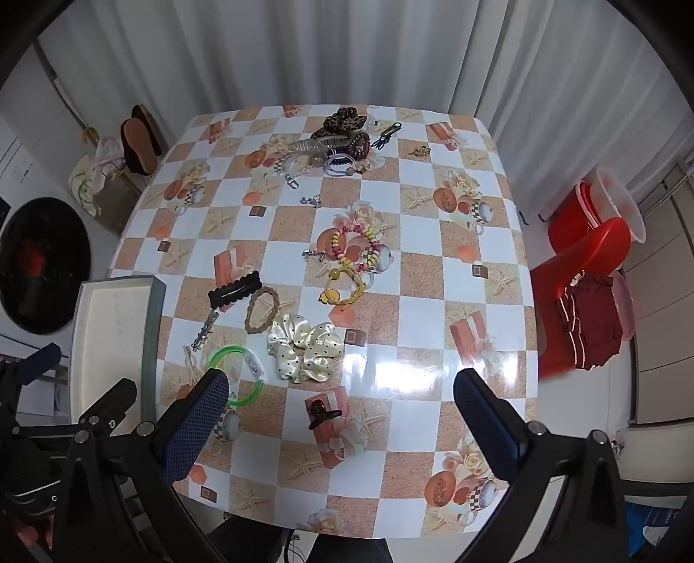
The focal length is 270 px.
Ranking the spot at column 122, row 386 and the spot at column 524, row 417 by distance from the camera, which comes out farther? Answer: spot at column 524, row 417
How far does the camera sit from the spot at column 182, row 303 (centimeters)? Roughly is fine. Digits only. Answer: 35
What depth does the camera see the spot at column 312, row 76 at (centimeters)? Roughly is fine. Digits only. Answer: 59
